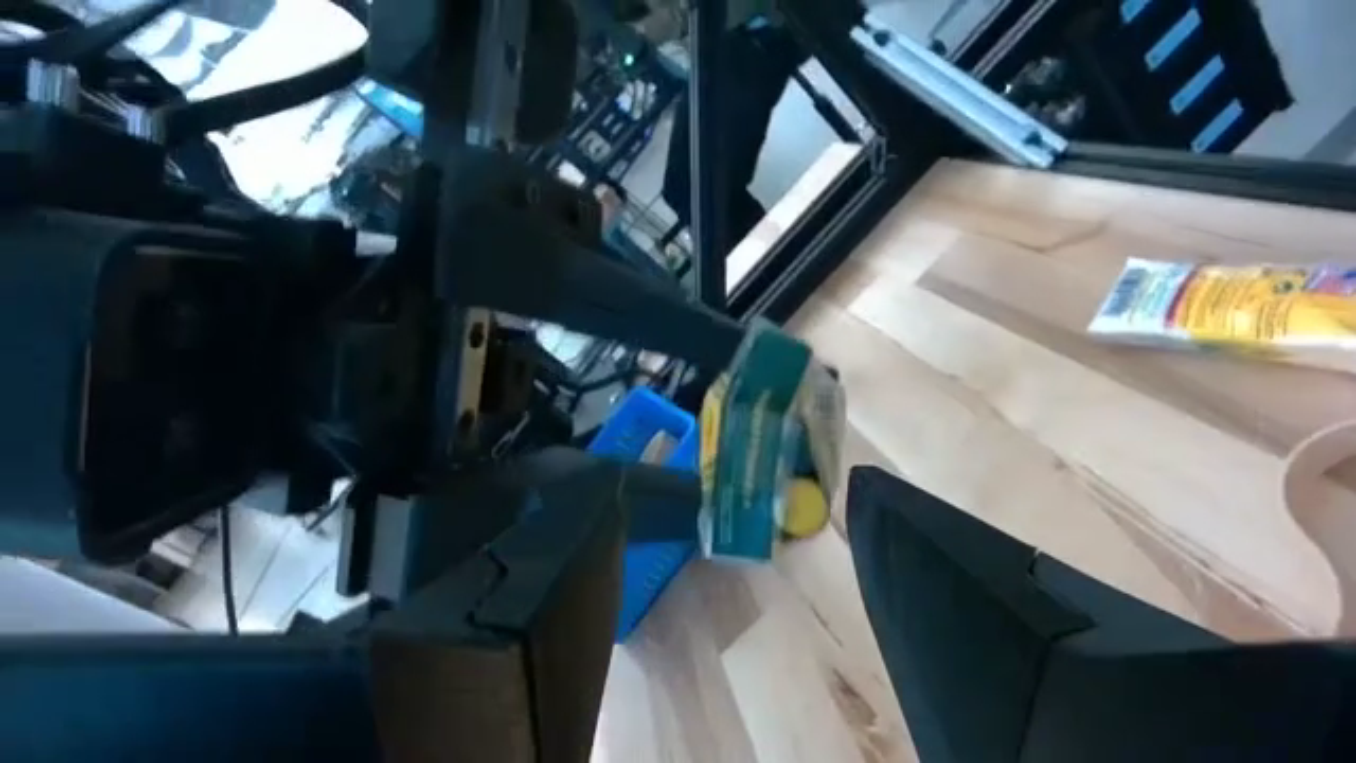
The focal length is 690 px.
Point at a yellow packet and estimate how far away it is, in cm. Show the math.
Pixel: (1259, 310)
Opposite edges: (1222, 349), (1232, 267)
Apparent size = sqrt((1232 - 1222)**2 + (349 - 267)**2) = 83 px
True size ~ 3.0 cm
Depth = focal length * true size / apparent size = 690 * 3.0 / 83 = 24.9 cm
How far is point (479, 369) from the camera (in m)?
0.156
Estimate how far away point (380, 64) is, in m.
0.127
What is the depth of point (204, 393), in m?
0.120
